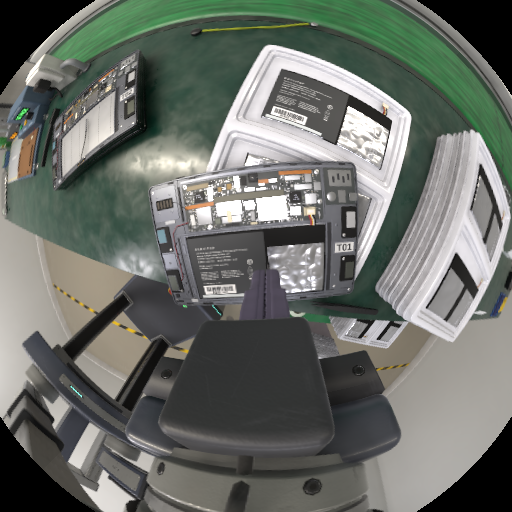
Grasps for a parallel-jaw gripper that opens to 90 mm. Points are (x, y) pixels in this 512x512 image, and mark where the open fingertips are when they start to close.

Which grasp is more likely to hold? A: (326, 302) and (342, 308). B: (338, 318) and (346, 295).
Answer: B

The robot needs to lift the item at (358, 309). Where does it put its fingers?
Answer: [[339, 318], [352, 295]]

